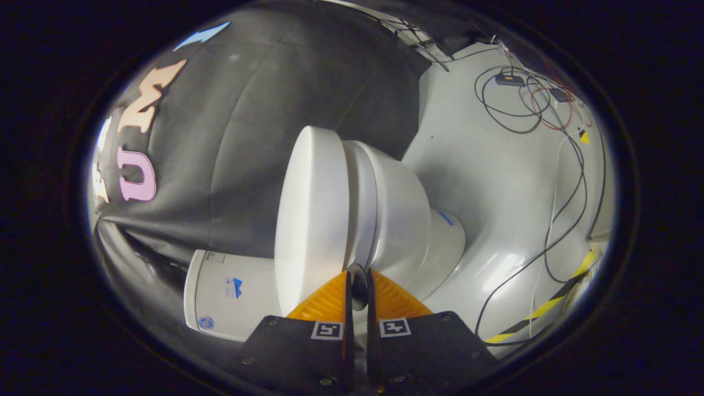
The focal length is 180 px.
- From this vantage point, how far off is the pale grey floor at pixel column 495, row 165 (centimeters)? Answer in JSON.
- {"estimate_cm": 33.0}
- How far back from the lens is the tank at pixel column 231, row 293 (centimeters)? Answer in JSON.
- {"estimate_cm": 33.1}
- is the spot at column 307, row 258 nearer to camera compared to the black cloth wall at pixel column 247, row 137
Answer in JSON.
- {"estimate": true}
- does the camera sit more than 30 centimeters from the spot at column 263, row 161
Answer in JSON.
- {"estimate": true}
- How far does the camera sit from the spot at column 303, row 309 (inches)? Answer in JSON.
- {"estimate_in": 3.2}
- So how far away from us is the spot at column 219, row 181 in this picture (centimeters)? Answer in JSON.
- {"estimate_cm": 53.4}
